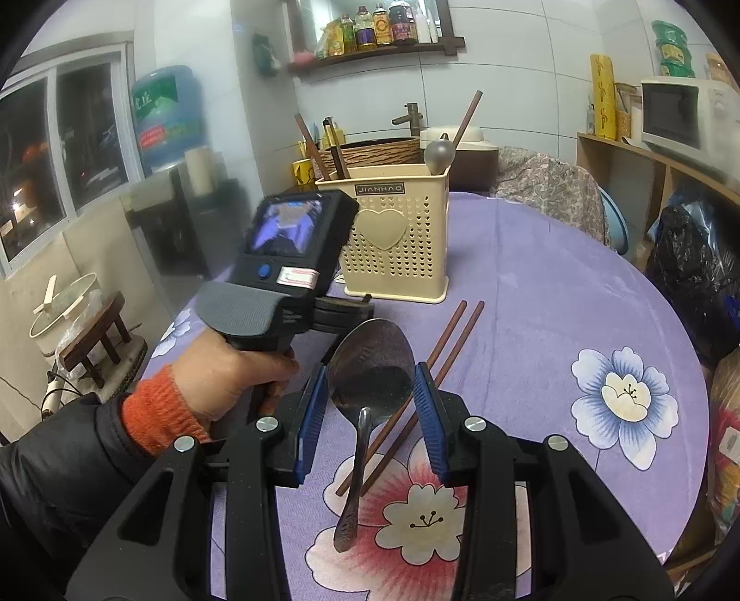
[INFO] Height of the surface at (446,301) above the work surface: 0 cm
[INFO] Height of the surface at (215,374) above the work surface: 10 cm
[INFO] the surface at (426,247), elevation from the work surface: 7 cm
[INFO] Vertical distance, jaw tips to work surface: 11 cm
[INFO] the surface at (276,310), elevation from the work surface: 13 cm
